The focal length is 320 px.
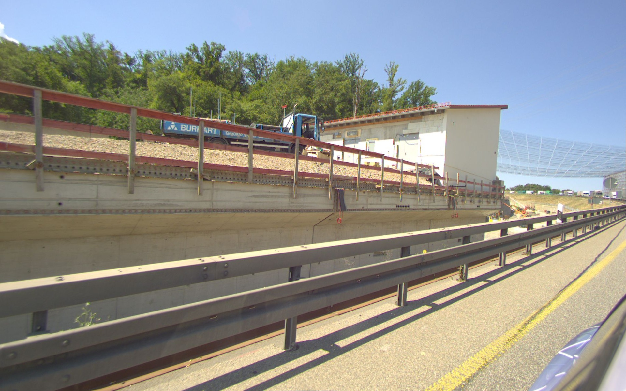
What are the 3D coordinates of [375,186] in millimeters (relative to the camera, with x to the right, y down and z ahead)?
(2852, -203, 13903)

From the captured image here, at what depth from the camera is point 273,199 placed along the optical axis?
1028cm

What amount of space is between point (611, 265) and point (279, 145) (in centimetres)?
1510

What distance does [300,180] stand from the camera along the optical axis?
11.0 m

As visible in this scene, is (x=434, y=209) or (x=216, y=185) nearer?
(x=216, y=185)

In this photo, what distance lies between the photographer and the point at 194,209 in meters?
8.59

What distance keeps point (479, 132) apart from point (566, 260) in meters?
17.8

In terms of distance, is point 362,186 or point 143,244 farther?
point 362,186

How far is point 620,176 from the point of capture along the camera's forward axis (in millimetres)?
21748

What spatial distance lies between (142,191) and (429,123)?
698 inches

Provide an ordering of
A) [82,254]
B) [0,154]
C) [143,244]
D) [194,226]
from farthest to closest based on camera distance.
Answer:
[194,226] > [143,244] > [82,254] > [0,154]

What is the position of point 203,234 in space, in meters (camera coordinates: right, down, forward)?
(-3.23, 1.25, 9.95)

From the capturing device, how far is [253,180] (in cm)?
978

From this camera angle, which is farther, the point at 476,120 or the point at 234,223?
the point at 476,120

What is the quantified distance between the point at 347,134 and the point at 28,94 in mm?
21142

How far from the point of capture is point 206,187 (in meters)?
8.81

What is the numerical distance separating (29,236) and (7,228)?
24.1 inches

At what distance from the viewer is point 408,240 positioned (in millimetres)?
18048

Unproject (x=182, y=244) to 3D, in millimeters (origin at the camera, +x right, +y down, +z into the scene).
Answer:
(-3713, 1490, 9519)

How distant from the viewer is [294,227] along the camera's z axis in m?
12.4

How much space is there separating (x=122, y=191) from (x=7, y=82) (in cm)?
276

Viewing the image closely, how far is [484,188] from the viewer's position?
24.6 meters

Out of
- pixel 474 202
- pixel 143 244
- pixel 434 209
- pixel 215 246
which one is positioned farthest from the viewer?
pixel 474 202
